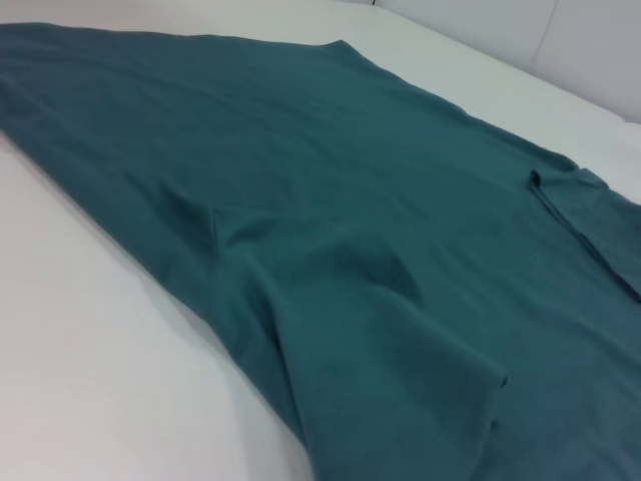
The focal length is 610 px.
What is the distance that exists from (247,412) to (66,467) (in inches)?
2.95

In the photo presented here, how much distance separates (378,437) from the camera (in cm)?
26.4

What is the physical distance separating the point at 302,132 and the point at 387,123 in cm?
11.5

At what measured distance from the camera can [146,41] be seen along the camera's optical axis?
2.243 feet

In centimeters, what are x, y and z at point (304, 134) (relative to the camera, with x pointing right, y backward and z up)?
(-0.8, -55.1, 10.0)

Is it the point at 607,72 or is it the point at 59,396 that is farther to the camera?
the point at 607,72

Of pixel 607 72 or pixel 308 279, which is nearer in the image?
pixel 308 279

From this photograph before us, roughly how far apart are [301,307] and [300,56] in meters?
0.536

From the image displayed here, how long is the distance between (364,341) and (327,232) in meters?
0.109

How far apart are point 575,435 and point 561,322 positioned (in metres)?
0.093

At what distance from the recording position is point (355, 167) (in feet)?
1.673

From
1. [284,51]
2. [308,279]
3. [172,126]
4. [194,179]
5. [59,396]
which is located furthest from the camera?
[284,51]

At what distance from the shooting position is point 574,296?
0.406 m

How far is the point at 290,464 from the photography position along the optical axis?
249 mm

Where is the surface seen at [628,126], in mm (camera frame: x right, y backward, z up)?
(443, -868, 167)

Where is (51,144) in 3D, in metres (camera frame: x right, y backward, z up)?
(-0.180, -0.424, 0.069)

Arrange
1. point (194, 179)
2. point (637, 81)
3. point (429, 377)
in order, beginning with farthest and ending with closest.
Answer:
point (637, 81) → point (194, 179) → point (429, 377)

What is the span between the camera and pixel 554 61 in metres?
1.002

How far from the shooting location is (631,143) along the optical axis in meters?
0.788

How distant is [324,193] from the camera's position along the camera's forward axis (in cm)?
45.4

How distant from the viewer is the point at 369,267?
14.75 inches

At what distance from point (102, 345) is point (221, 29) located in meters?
0.632
